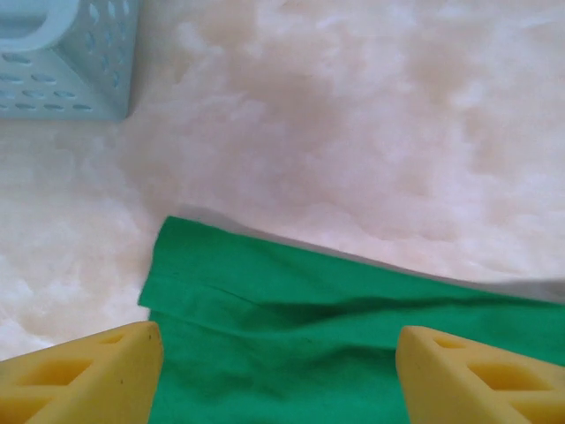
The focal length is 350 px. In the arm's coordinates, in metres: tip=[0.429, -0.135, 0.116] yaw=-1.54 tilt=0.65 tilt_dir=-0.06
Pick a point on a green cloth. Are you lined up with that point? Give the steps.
Green cloth: pixel (281, 333)
Going straight down, the gripper lands at: (266, 311)
Error right in the image: about 0.008 m
Error up in the image: about -0.011 m
Image right, in the arm's axes = (cos(yaw), sin(yaw)) = (cos(-1.54), sin(-1.54)) = (0.031, -1.000)
Image up, in the arm's axes = (-sin(yaw), cos(yaw)) = (1.000, 0.031)
Move = error right * image right + error up * image up = 0.008 * (0.031, -1.000) + (-0.011) * (1.000, 0.031) = (-0.011, -0.008) m
New position = tip + move = (0.429, -0.135) + (-0.011, -0.008) = (0.418, -0.143) m
Distance to move = sqrt((-0.011)^2 + (-0.008)^2) = 0.014 m
Lined up (within 0.02 m)? 0.014 < 0.02, so yes
